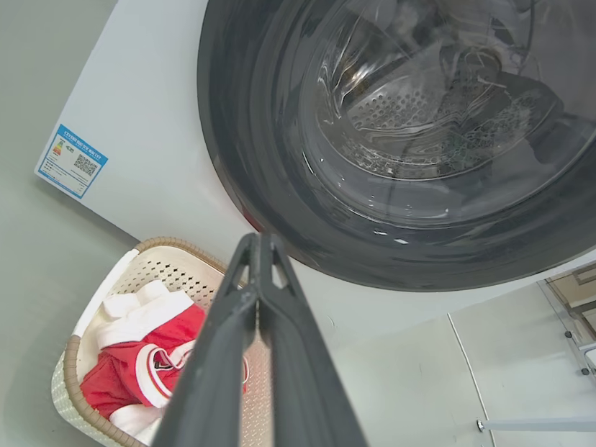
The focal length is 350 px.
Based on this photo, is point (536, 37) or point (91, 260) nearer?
point (536, 37)

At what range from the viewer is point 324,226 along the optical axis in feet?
1.49

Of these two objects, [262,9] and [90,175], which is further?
[90,175]

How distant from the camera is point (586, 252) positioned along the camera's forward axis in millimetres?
440

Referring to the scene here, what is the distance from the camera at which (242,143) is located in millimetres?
382

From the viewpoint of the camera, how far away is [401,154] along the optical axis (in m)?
0.46

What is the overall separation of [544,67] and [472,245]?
0.698 feet

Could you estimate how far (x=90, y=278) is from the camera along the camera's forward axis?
0.49 meters

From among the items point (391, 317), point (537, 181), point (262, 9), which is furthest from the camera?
point (391, 317)

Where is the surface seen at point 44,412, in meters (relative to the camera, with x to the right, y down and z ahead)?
(-0.305, 0.229, 0.373)

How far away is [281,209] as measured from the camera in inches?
16.97

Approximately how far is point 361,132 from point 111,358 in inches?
16.06

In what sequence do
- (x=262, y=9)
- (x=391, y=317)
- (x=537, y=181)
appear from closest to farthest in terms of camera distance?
(x=262, y=9)
(x=537, y=181)
(x=391, y=317)

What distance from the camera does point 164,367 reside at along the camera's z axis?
42.3 centimetres

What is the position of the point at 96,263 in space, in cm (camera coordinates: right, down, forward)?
(-31.6, 6.2, 51.4)

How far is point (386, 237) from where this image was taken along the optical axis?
18.87 inches

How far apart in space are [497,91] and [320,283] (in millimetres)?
338

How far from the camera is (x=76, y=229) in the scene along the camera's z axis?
1.690ft

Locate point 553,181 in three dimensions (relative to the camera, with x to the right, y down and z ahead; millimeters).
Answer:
(284, -47, 418)

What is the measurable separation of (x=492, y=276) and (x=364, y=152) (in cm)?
23.6

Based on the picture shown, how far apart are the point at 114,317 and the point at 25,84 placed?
46.8 centimetres

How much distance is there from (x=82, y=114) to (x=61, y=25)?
487 millimetres

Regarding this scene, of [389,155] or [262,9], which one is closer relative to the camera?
[262,9]
